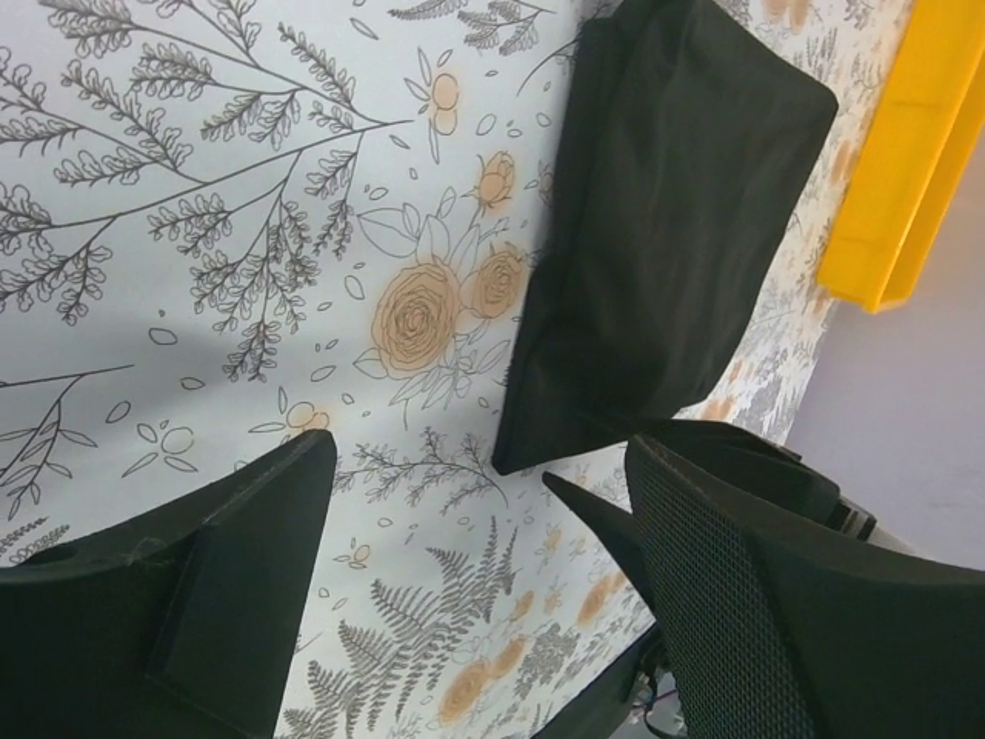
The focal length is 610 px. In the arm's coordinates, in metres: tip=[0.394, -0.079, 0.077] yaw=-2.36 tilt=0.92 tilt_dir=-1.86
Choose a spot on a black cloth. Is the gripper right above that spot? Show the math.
Black cloth: at (693, 137)
Where the gripper would land: (325, 371)
Gap right in the image ~ 0.178 m
Gap up in the image ~ 0.054 m
Image right, in the arm's axes = (cos(yaw), sin(yaw)) = (cos(-2.36), sin(-2.36)) = (-0.710, -0.704)
Image up, in the arm's axes = (-sin(yaw), cos(yaw)) = (0.704, -0.710)
Move = gap right * image right + gap up * image up = 0.178 * (-0.710, -0.704) + 0.054 * (0.704, -0.710) = (-0.088, -0.164) m
Target = tip + move = (0.394, -0.079) + (-0.088, -0.164) = (0.306, -0.243) m
Distance to move = sqrt((-0.088)**2 + (-0.164)**2) = 0.186 m
Lined up (within 0.02 m)? 0.186 >= 0.02, so no
